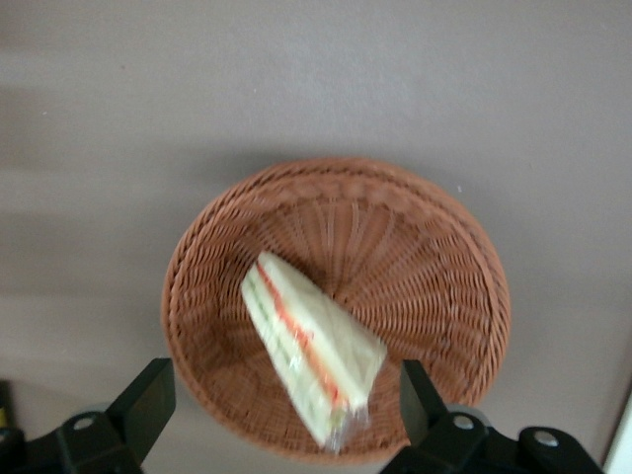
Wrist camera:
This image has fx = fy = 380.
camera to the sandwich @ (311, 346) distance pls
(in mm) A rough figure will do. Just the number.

283

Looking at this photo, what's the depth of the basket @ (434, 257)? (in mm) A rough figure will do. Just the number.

344

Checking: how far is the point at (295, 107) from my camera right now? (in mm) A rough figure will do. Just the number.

320

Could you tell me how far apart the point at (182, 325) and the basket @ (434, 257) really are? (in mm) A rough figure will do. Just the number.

232

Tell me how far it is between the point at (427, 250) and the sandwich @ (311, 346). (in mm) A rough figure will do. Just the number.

137

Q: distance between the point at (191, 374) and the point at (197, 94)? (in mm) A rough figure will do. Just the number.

245

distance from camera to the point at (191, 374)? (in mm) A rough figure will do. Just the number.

345

